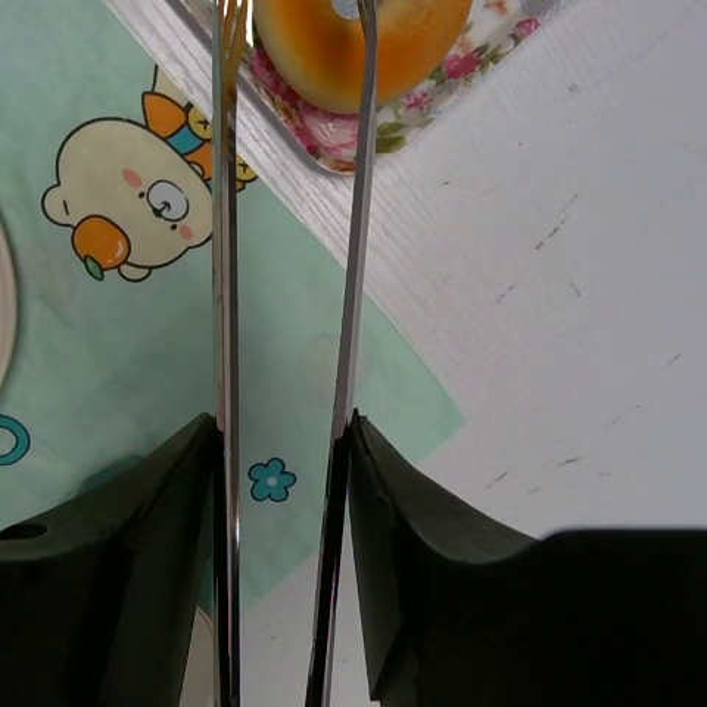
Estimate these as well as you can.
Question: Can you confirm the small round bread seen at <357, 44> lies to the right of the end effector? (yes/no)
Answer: Yes.

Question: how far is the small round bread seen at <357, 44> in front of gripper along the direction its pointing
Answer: About 15.0 cm.

